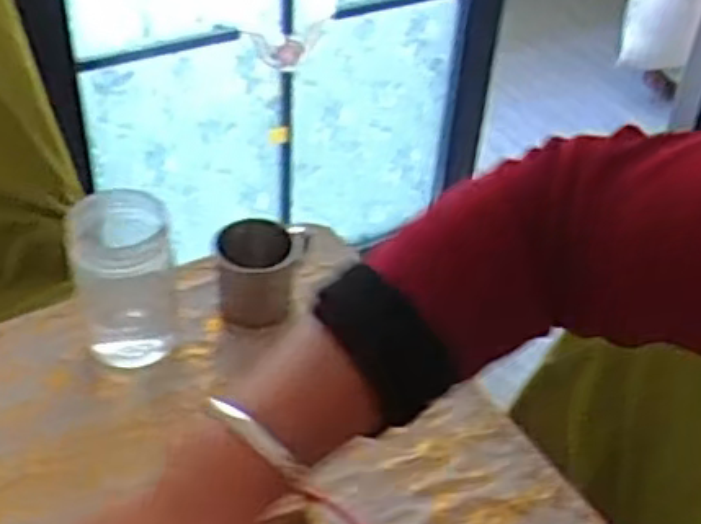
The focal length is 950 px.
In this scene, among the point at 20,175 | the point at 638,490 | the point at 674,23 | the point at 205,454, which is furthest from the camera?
the point at 674,23

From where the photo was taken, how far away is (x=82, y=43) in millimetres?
1453

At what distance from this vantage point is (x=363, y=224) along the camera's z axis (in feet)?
6.420

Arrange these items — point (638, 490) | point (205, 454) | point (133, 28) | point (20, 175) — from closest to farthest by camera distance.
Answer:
point (205, 454) → point (638, 490) → point (20, 175) → point (133, 28)

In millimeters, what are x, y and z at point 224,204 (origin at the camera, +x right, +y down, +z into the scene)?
(-232, -105, 1755)

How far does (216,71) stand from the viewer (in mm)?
1596

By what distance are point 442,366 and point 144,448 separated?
0.390 m

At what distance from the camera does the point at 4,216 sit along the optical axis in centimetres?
126.2

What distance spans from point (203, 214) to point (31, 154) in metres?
0.504

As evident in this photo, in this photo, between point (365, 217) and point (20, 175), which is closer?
point (20, 175)

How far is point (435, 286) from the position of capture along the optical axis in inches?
16.32

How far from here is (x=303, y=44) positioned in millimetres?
1636

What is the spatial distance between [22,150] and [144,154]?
0.389 metres

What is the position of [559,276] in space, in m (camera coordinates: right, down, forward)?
(0.091, 0.006, 0.415)

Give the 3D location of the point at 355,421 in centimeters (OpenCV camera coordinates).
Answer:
(0.2, 6.9, 40.6)

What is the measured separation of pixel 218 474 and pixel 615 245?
18.9 cm

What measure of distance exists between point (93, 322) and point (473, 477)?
343mm

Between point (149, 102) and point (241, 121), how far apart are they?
0.579 ft

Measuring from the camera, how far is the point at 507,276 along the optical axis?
16.34 inches

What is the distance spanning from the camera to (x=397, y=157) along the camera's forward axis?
1.929 metres

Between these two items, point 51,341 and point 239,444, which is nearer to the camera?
point 239,444

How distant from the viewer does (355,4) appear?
64.72 inches

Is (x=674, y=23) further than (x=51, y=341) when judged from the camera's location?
Yes
